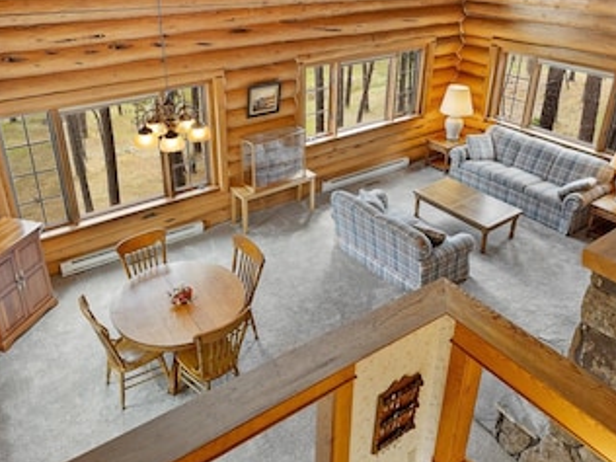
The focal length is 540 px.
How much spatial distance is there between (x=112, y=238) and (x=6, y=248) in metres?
1.34

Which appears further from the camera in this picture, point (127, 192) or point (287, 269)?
point (127, 192)

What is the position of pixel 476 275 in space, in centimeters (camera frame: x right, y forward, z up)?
(169, 561, -42)

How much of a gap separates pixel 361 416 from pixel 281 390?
64cm

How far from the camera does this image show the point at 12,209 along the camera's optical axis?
5.08 m

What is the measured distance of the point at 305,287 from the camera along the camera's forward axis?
541 cm

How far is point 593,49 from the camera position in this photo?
6203 mm

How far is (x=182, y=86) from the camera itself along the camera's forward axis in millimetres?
5457

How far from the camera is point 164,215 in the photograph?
593cm

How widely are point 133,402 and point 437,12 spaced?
19.7ft

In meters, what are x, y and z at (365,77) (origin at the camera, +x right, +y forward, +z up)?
(0.85, 7.91, 2.32)

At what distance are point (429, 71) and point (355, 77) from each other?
1.97 m

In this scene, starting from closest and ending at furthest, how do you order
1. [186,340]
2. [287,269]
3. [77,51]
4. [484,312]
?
[484,312] < [186,340] < [77,51] < [287,269]

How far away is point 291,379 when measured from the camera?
5.69ft

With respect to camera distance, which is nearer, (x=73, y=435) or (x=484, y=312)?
(x=484, y=312)

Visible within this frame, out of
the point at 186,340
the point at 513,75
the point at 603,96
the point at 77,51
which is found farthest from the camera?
the point at 603,96

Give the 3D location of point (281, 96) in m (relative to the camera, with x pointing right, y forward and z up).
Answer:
(-0.32, 6.30, 1.62)

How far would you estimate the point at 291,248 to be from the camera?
19.8 feet

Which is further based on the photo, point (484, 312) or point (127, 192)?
point (127, 192)

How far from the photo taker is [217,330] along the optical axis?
3.65 meters

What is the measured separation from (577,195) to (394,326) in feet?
16.5

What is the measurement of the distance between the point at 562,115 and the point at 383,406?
9444mm

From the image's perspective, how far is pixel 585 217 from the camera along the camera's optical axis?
6.29 m
